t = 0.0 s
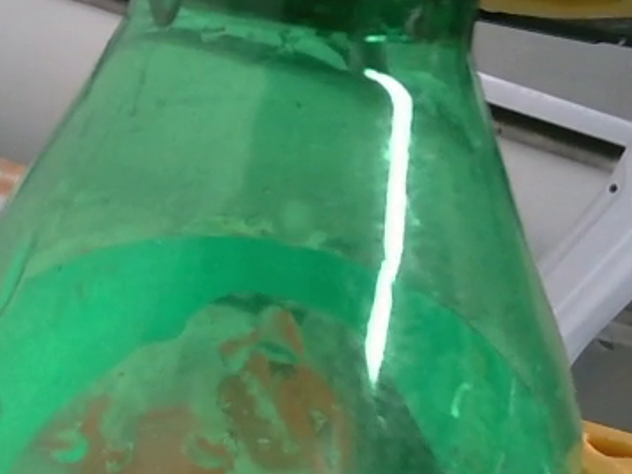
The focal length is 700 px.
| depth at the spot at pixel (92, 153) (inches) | 2.5 |
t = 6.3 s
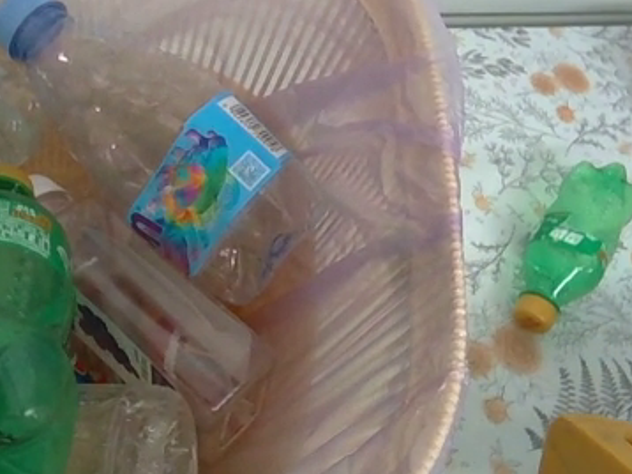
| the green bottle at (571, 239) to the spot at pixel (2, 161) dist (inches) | 16.9 |
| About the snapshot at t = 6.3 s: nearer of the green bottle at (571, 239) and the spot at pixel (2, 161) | spot at pixel (2, 161) |
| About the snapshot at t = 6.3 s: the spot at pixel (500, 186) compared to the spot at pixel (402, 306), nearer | spot at pixel (402, 306) |
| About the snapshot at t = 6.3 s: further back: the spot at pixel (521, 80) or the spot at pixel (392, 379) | spot at pixel (521, 80) |
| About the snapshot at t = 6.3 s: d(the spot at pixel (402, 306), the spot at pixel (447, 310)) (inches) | 0.9 |
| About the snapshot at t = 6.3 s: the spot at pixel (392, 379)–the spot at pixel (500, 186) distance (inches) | 18.3 |
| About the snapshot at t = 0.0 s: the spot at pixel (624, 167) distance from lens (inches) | 17.0 |
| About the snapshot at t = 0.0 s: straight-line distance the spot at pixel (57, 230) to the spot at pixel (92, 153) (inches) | 0.3 |
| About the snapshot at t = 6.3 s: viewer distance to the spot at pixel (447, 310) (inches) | 7.7 |
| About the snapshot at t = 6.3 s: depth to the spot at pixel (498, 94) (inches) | 27.4 |
